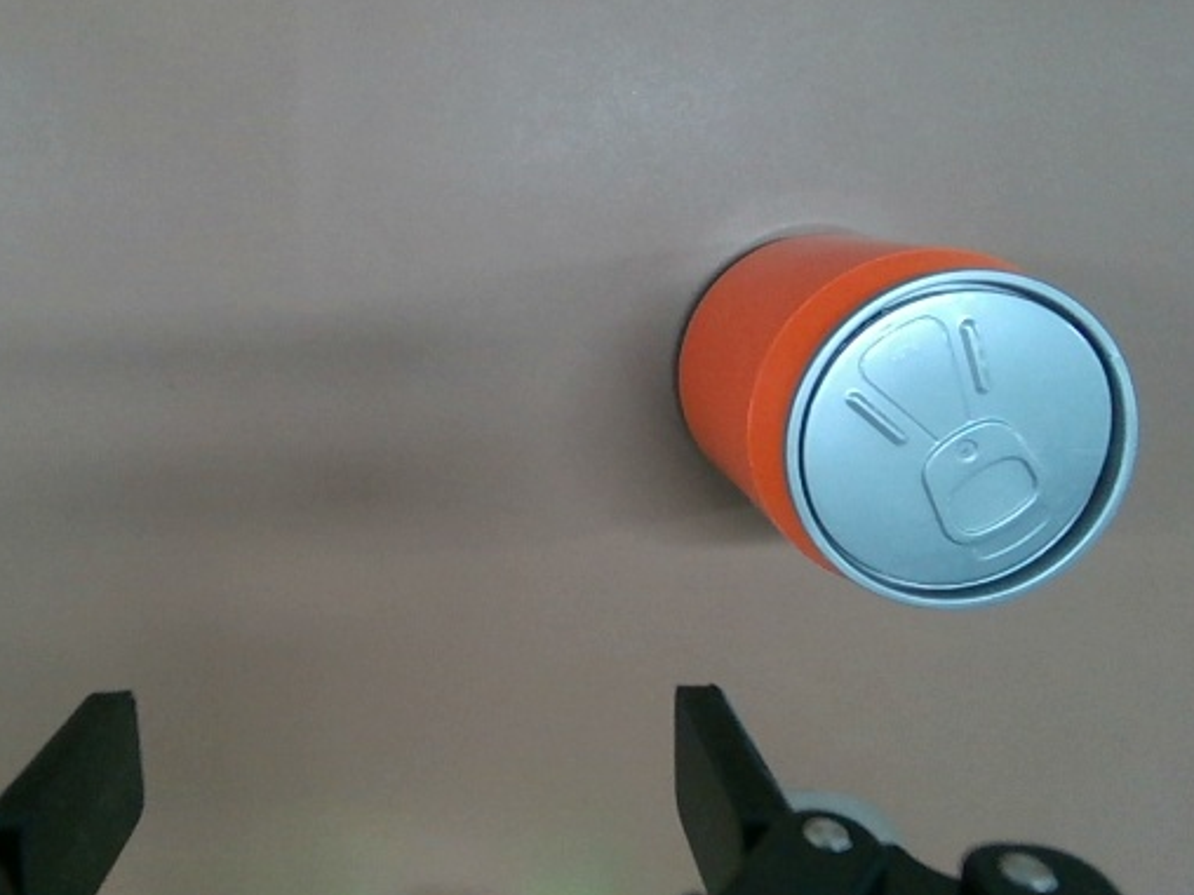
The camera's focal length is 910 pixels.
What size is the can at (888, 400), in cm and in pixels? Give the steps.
Actual size ≈ 25.4 cm
Opposite edges: (697, 305), (1113, 513)
Size in the image = √((1113 − 697)² + (513 − 305)²) = 465 px
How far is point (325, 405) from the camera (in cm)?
64.2
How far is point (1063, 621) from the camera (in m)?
0.662
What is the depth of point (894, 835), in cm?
69.8
